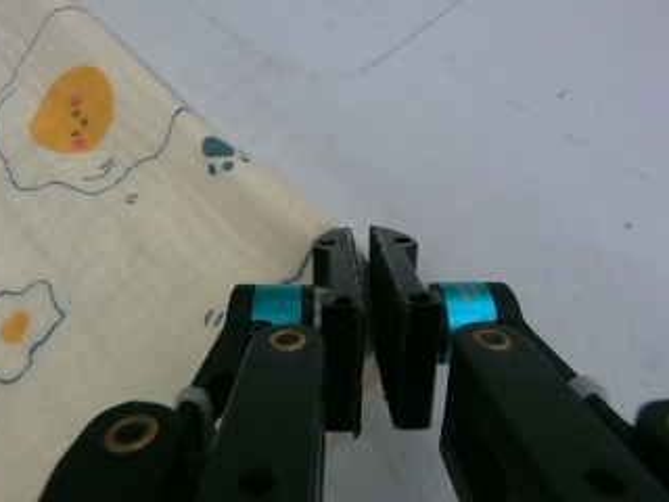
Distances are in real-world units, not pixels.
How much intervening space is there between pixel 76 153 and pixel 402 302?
5.59 inches

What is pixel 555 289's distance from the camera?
119 mm

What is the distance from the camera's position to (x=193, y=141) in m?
0.150

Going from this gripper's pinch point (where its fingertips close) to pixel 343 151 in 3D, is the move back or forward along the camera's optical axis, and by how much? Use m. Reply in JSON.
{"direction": "forward", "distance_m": 0.032}

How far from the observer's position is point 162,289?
0.125 metres

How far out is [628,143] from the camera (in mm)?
136

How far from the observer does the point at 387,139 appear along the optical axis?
0.477ft

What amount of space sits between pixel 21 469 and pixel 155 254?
0.200 ft

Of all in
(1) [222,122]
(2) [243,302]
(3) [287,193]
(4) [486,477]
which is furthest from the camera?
(1) [222,122]

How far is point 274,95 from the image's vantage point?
159mm

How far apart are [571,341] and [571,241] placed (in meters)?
0.028

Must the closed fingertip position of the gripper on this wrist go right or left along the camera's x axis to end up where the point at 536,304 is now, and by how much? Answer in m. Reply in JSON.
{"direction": "right", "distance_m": 0.048}

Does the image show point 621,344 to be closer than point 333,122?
Yes

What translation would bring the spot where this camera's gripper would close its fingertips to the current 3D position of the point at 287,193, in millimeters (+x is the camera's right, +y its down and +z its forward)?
(-17, -23, 20)

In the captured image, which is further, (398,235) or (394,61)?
(394,61)

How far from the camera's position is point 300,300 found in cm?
8.6

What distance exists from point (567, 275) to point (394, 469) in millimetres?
66

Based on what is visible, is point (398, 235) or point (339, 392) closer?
point (339, 392)

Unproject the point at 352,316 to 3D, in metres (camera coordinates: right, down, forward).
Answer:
(0.003, 0.011, 0.077)

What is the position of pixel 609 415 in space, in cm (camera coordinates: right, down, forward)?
(3.7, 2.2, 6.3)

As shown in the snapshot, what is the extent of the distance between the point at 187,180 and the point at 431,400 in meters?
0.100

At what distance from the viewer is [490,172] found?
0.448ft

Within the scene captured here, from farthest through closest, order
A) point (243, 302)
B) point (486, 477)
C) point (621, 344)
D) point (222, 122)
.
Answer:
point (222, 122)
point (621, 344)
point (243, 302)
point (486, 477)

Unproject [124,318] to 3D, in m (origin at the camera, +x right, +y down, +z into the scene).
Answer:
(-0.058, 0.019, 0.122)

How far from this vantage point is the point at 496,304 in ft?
0.268

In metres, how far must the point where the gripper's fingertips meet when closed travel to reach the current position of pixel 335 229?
0.014
